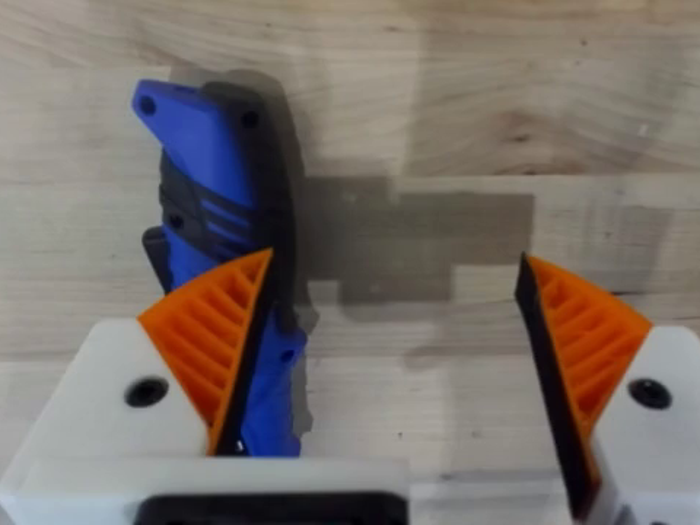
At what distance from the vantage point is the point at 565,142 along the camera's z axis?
21.1 centimetres

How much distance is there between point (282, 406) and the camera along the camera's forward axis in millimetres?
244

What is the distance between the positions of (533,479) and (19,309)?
27.9cm

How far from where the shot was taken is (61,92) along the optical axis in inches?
8.45

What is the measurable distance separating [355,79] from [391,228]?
64 mm

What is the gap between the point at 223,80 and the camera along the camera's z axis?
0.209 meters

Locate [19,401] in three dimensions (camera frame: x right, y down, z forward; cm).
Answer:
(-17.0, 7.2, 28.8)

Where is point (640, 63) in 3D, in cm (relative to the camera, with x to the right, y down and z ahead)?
(11.1, -7.6, 19.6)

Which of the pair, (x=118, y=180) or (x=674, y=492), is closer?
(x=674, y=492)

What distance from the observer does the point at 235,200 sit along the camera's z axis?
0.192m

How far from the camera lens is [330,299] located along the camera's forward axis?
250mm

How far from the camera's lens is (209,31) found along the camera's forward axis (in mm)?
201

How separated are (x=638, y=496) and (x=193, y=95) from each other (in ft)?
0.560

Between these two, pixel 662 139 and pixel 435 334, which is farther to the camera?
pixel 435 334

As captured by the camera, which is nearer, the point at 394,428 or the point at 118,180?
the point at 118,180

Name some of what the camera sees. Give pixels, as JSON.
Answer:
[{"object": "screwdriver", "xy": [229, 250]}]

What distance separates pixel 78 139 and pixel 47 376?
5.06 inches

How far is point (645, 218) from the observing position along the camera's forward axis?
22.3 centimetres
